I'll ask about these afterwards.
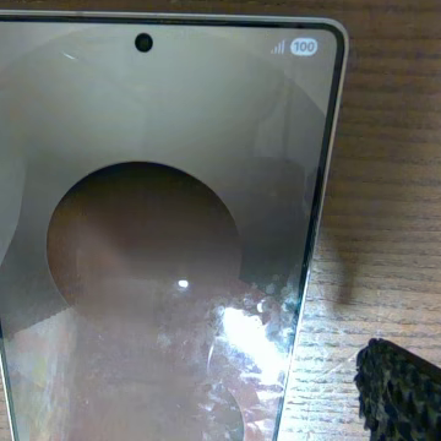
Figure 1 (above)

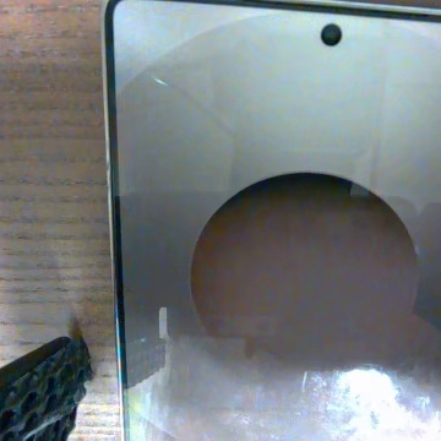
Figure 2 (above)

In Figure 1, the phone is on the left.
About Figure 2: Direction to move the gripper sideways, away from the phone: left.
